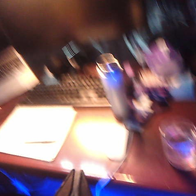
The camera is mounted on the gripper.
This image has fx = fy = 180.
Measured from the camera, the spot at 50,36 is 90.9 centimetres away.
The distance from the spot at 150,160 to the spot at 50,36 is 72.4 centimetres.
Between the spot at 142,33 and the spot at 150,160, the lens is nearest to the spot at 150,160.
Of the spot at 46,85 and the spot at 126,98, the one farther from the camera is the spot at 46,85.
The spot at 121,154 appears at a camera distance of 53.0 centimetres.
